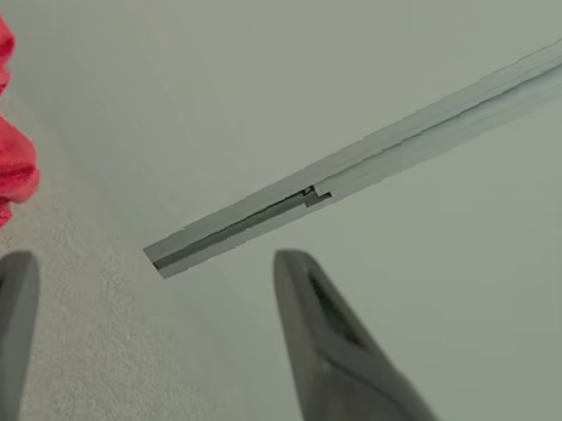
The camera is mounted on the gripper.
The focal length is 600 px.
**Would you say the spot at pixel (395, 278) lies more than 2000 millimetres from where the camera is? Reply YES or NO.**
NO.

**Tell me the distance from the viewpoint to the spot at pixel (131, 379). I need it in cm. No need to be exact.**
About 33 centimetres.

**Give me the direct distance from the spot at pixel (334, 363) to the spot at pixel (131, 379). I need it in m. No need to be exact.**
It's about 0.28 metres.

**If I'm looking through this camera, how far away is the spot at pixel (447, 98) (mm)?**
The depth is 723 millimetres.

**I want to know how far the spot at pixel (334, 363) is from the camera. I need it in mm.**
That's 83 millimetres.

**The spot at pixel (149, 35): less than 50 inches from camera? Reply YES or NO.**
YES.

